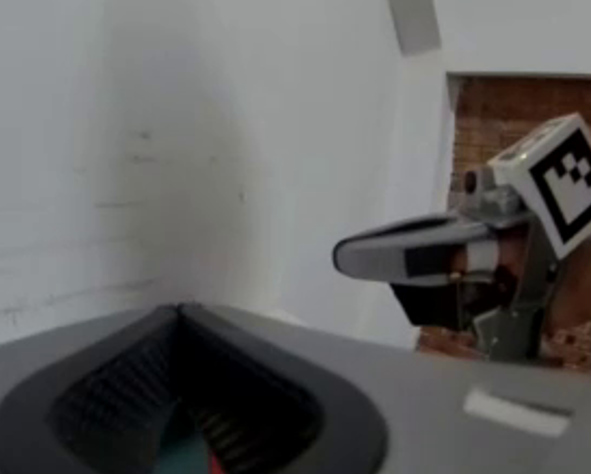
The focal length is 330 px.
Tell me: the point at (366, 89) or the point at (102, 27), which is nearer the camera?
The point at (102, 27)

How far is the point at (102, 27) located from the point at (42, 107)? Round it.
0.12 metres

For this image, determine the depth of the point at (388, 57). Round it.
1.02 metres

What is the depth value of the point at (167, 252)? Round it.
0.44 metres

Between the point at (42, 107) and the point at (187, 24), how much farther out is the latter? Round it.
0.12 metres

